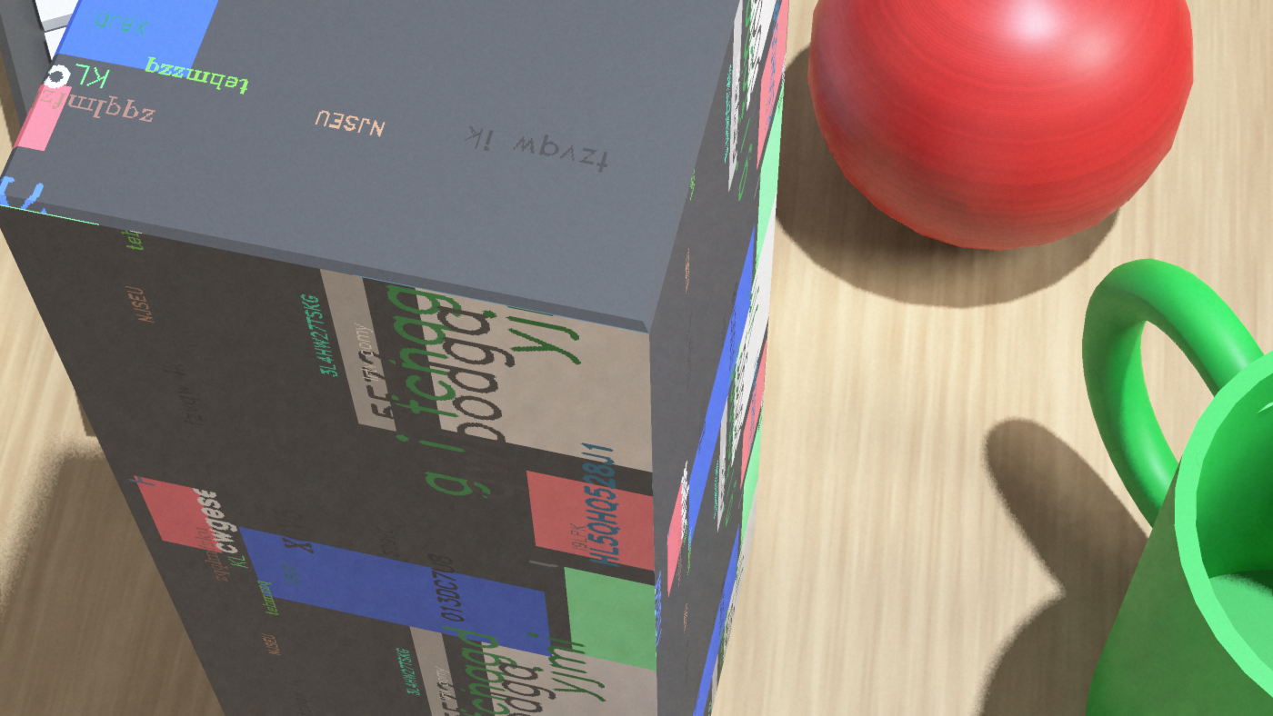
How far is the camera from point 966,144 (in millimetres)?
414

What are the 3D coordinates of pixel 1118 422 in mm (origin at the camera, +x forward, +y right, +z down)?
(408, 83, 11)

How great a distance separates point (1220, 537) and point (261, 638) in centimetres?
17.1

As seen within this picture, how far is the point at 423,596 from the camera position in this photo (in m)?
0.295

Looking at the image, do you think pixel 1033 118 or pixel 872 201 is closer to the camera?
pixel 1033 118

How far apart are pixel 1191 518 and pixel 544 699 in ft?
0.315

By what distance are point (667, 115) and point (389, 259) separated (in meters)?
0.032

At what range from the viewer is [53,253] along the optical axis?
0.239m

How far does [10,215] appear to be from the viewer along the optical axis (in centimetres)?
23.4

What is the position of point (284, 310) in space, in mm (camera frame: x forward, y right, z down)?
(238, -35, -5)

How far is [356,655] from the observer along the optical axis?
31.9 centimetres

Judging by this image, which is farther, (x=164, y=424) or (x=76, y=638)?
(x=76, y=638)

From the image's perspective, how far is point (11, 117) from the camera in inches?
18.87

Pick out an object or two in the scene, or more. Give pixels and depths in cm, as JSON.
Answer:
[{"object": "mug", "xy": [1233, 447], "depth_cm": 36.7}]

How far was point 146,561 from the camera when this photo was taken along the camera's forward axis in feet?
1.412

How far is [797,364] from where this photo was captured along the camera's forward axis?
0.448 metres

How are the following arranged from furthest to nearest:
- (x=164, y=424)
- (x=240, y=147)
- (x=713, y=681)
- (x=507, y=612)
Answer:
(x=713, y=681)
(x=507, y=612)
(x=164, y=424)
(x=240, y=147)
